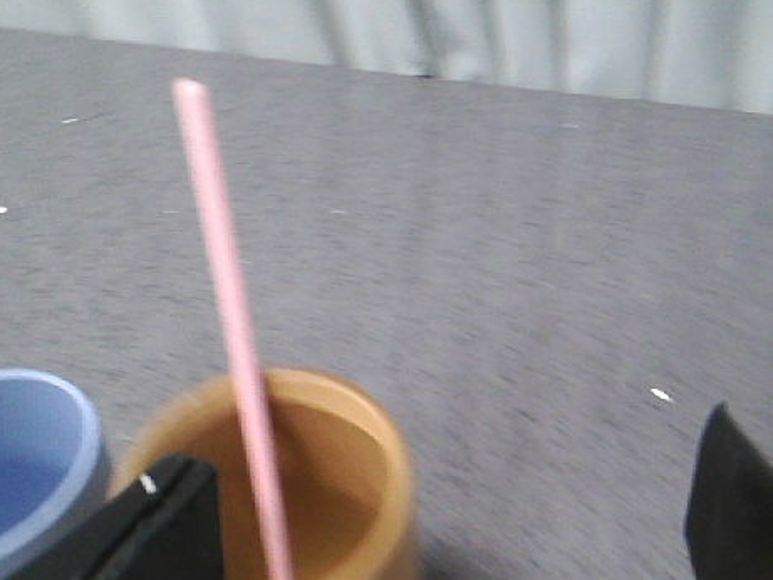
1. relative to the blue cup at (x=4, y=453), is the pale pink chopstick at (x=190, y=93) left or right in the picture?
right
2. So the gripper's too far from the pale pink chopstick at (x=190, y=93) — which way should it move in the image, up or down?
up
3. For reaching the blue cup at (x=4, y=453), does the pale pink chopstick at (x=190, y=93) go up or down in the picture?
down
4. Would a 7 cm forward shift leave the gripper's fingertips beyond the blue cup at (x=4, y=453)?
no
